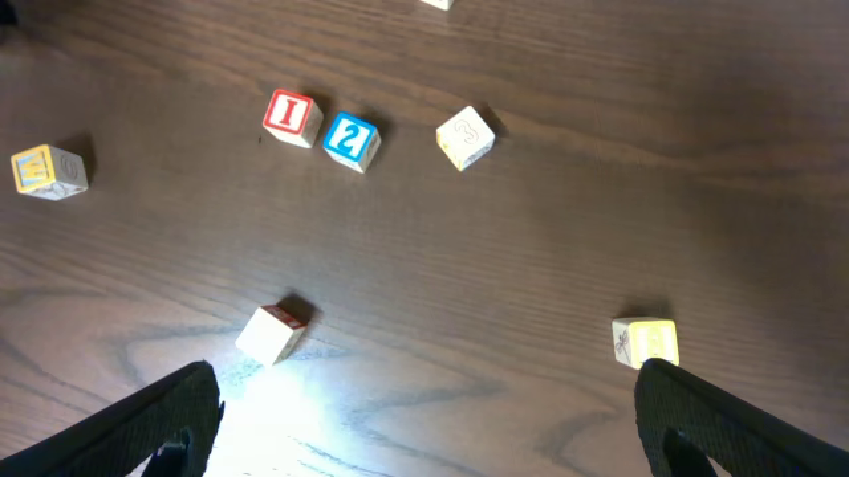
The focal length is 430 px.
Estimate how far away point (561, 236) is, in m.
0.321
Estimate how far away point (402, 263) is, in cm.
32.4
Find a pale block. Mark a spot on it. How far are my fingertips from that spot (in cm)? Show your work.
Where the fingertips would meet: at (419, 394), depth ≈ 9.5 cm
Pale block: at (272, 331), depth ≈ 29.1 cm
Forward = object depth − fingertip depth = 29.1 − 9.5 = 19.6 cm
Right of the fingertips ≈ -10.0 cm
Down from the fingertips ≈ 3.0 cm
Distance = √(forward² + right² + down²) = √(19.6² + (-10.0)² + 3.0²) = 22.2 cm
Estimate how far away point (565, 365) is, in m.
0.310
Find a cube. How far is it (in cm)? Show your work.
Position in the image: (464, 134)
Edge pixels: (451, 119), (479, 156)
Size in the image = √((479 − 451)² + (156 − 119)²) = 46 px
Actual size ≈ 3.3 cm
Distance from the camera = focal length × actual size / size in the image = 430 × 3.3 / 46 = 30.8 cm
